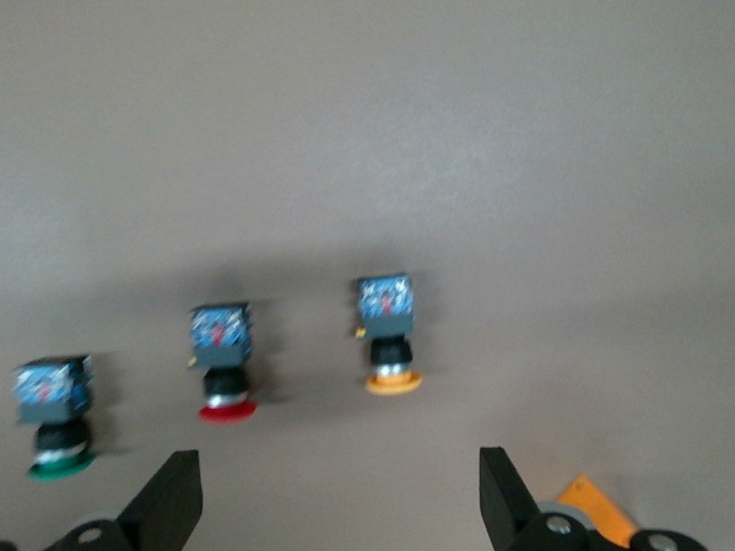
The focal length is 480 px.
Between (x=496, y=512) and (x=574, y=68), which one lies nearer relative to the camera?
(x=496, y=512)

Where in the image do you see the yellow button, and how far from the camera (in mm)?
[389, 333], 319 mm

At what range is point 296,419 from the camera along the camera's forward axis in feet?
1.149

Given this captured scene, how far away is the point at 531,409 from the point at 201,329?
0.804ft

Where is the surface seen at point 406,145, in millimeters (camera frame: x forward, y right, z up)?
(328, 27, 89)

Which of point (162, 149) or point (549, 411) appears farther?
point (549, 411)

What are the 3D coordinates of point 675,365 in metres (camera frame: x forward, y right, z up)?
(0.351, 0.231, -0.067)

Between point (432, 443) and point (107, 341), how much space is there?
249 millimetres

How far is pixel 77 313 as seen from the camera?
0.337m

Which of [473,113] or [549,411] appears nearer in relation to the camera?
[473,113]

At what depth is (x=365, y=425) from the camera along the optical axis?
1.155 ft

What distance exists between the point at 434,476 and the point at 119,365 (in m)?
0.248

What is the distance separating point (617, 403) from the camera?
353 mm

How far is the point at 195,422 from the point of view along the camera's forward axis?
34.9 cm

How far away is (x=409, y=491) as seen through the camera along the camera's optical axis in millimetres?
359

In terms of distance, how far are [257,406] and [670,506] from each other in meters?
0.331

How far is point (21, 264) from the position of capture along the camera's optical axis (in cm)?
33.2

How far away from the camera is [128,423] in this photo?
13.68 inches
